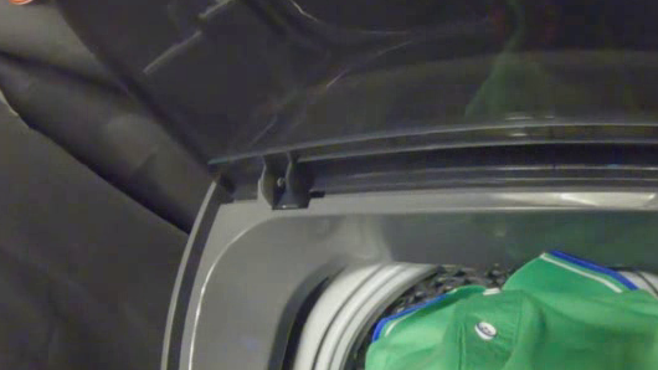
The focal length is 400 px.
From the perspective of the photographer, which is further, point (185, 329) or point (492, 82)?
point (185, 329)

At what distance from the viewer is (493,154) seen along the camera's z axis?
6.97 inches

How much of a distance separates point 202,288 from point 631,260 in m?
0.264

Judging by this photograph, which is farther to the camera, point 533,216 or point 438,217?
point 438,217

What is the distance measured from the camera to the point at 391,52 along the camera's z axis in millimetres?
171

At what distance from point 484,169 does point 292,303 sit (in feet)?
0.608

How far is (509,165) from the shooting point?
0.176 m

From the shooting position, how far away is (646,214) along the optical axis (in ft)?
0.408

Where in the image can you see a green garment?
[565,351]

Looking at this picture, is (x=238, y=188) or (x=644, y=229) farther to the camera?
(x=238, y=188)

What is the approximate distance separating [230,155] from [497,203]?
178 mm

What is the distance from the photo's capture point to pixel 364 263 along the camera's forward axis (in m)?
0.277

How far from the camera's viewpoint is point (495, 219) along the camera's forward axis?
17.4 cm

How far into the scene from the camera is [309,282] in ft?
0.957

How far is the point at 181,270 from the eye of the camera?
269 mm

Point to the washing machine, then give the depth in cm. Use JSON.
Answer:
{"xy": [515, 232], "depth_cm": 17.7}

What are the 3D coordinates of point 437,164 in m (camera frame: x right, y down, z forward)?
(0.055, -0.012, 0.201)

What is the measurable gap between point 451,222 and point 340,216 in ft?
0.218

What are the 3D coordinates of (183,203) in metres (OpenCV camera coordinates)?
(-0.368, 0.036, 0.941)
